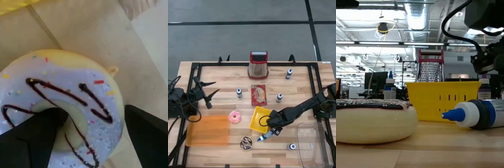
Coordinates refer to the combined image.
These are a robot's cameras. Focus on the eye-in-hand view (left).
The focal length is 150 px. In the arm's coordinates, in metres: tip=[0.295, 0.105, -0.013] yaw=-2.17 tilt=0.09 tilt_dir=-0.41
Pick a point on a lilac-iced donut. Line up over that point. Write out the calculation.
Lilac-iced donut: pixel (56, 105)
Spot straight below the gripper: (92, 110)
Offset right in the image ~ -0.022 m
Offset up in the image ~ 0.014 m
Image right, in the arm's axes = (cos(yaw), sin(yaw)) = (cos(-2.17), sin(-2.17)) = (-0.564, -0.826)
Image up, in the arm's axes = (-sin(yaw), cos(yaw)) = (0.826, -0.564)
Move = offset right * image right + offset up * image up = -0.022 * (-0.564, -0.826) + 0.014 * (0.826, -0.564) = (0.024, 0.010) m
Target = tip + move = (0.295, 0.105) + (0.024, 0.010) = (0.319, 0.115) m
Length of the move = sqrt(0.024**2 + 0.010**2) = 0.026 m
Lined up before moving (within 0.02 m)? 0.026 >= 0.02, so no
